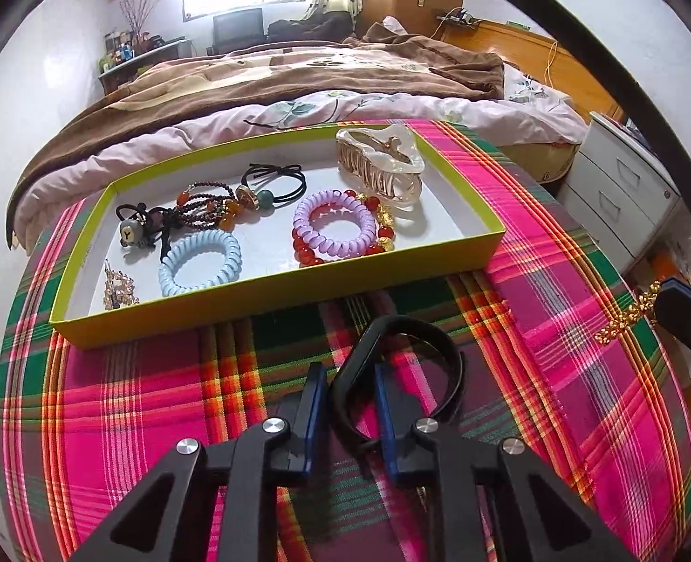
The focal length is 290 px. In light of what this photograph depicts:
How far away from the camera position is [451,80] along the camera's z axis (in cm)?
79.1

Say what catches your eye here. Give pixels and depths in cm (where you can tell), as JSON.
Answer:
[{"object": "gold chain", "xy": [628, 317]}, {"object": "blue spiral hair tie", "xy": [200, 263]}, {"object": "yellow-green tray", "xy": [281, 303], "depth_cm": 14.1}, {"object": "plaid tablecloth", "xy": [565, 305], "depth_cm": 15.5}, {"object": "purple spiral hair tie", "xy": [334, 226]}, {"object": "black headband", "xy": [441, 366], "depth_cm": 13.1}]

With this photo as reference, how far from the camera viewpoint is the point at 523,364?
0.429 ft

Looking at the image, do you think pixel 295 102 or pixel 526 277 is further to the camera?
pixel 295 102

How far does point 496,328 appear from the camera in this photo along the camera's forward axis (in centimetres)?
14.4

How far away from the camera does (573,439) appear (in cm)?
10.1

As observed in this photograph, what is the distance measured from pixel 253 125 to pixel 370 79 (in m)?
0.465

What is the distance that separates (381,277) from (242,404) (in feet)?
0.303

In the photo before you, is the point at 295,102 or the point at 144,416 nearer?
the point at 144,416

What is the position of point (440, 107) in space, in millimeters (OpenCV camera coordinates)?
(225, -421, 573)

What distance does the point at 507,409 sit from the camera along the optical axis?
4.58 inches

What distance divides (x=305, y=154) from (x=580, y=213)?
0.984 meters

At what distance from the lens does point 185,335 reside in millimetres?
136

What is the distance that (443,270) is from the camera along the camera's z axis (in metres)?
0.158

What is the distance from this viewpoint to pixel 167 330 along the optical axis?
13.3cm

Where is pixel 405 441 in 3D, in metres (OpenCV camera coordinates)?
(0.017, 0.045, 0.071)

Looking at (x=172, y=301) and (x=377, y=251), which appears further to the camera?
(x=377, y=251)

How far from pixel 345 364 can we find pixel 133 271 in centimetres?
16.0
